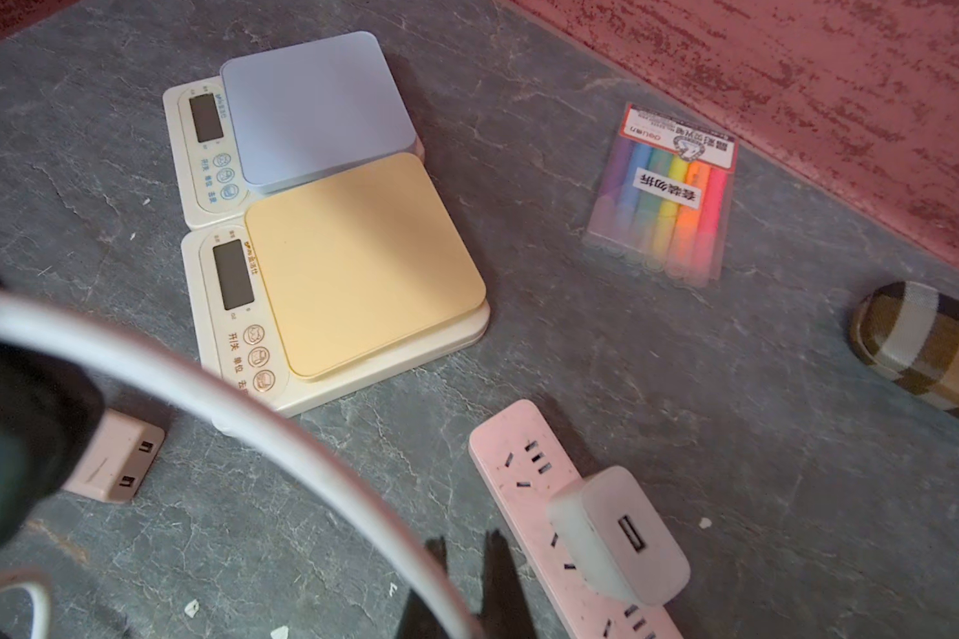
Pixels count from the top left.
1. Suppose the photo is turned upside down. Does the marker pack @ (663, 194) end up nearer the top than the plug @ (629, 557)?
no
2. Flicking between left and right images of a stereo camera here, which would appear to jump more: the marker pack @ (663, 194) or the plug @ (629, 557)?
the plug
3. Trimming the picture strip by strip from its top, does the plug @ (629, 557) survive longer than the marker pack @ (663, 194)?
yes
